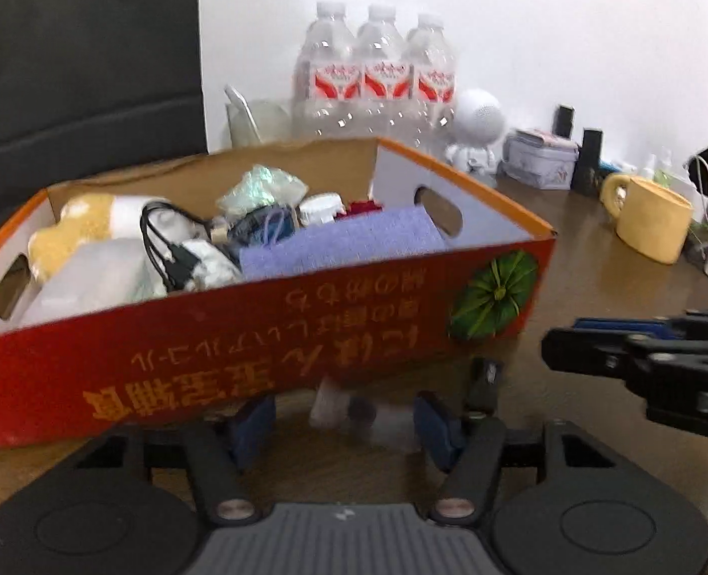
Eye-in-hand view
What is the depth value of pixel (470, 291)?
6.8 inches

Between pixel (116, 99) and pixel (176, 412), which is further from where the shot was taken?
pixel (116, 99)

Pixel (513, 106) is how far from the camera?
20.2 inches

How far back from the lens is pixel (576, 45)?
18.7 inches

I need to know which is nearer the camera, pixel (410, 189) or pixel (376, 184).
pixel (410, 189)

